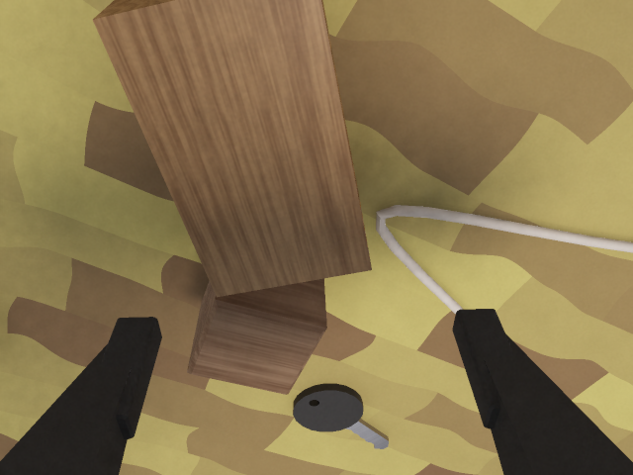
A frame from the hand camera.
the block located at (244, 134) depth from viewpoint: 96 mm
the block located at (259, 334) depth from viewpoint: 135 mm
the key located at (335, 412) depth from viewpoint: 201 mm
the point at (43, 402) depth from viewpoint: 197 mm
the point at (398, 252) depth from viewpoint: 154 mm
